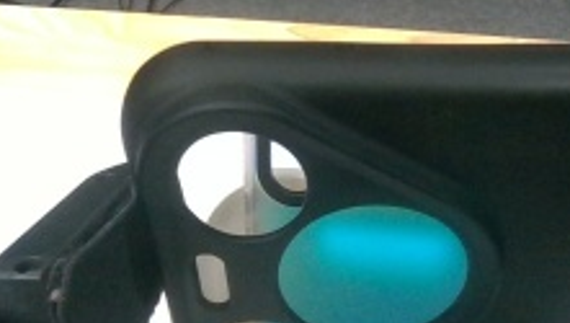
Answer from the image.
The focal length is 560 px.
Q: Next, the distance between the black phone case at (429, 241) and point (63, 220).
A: approx. 52 mm
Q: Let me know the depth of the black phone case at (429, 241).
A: approx. 82 mm
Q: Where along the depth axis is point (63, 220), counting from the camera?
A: approx. 80 mm
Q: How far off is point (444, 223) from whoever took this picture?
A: approx. 79 mm
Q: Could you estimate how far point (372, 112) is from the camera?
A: approx. 73 mm
